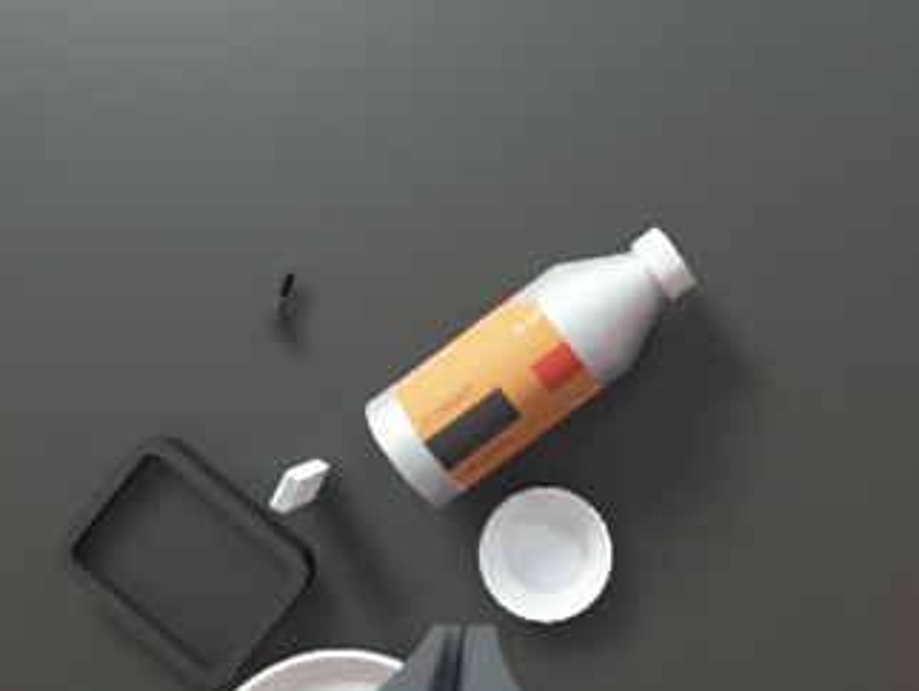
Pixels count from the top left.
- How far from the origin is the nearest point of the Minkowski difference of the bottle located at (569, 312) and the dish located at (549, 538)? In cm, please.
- about 1.8 cm
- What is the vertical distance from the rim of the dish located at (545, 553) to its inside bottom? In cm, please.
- about 1.0 cm
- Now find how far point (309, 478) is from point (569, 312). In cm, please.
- about 13.8 cm
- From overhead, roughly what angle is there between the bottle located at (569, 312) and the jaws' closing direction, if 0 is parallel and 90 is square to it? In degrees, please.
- about 36°
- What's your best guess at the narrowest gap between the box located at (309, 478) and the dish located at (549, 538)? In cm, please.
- about 7.9 cm
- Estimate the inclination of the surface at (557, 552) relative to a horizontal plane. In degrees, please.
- about 0°
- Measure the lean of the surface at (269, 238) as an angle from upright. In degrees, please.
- about 90°
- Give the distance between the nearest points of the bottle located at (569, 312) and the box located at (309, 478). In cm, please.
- about 3.7 cm
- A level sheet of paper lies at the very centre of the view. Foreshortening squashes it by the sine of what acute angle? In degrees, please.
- about 82°
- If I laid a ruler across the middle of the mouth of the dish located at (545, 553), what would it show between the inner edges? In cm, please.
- about 5.7 cm
